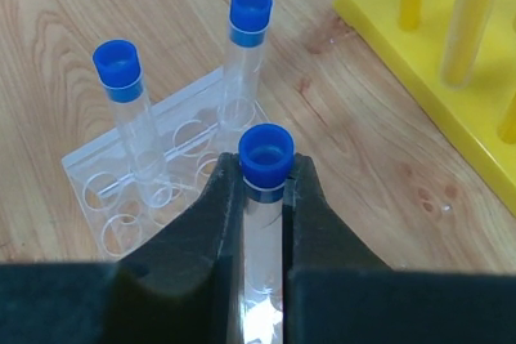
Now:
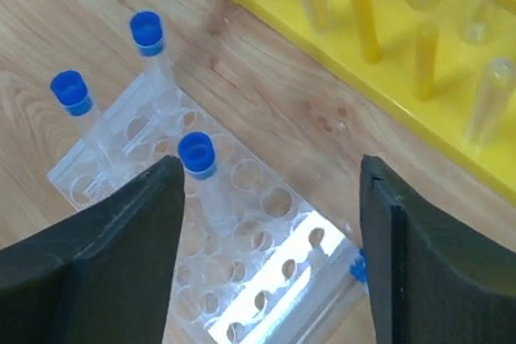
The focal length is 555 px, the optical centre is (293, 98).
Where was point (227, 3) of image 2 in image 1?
[337, 22]
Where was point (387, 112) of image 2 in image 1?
[510, 210]
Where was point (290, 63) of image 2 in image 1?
[397, 113]
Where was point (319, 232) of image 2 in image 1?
hidden
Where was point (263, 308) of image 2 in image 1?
out of view
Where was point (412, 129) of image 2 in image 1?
out of view
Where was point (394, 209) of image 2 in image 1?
on the gripper
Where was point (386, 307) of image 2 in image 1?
on the gripper
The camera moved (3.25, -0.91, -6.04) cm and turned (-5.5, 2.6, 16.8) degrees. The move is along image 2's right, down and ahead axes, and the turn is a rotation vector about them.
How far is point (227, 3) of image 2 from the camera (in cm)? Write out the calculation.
In image 1: (337, 22)
Lens distortion: small
Without the rotation = (337, 22) rotated by (5.5, -2.6, -16.8) degrees = (281, -38)
Parallax in x = 281 - 227 = 54 px
Pixels from centre = 281 - 293 = -12 px
Depth = (focal length * move right - pixels from centre * move ahead) / parallax = (555 * 3.25 - (-12) * (-6.04)) / 54 = (1803.75 - 72.48) / 54 = 1731.27 / 54 = 32.1 cm
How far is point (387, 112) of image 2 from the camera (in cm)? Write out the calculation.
In image 1: (510, 210)
Lens distortion: small
Without the rotation = (510, 210) rotated by (5.5, -2.6, -16.8) degrees = (495, 93)
Parallax in x = 495 - 387 = 108 px
Pixels from centre = 495 - 293 = 202 px
Depth = (focal length * move right - pixels from centre * move ahead) / parallax = (555 * 3.25 - 202 * (-6.04)) / 108 = (1803.75 - (-1220.08)) / 108 = 3023.83 / 108 = 28.0 cm
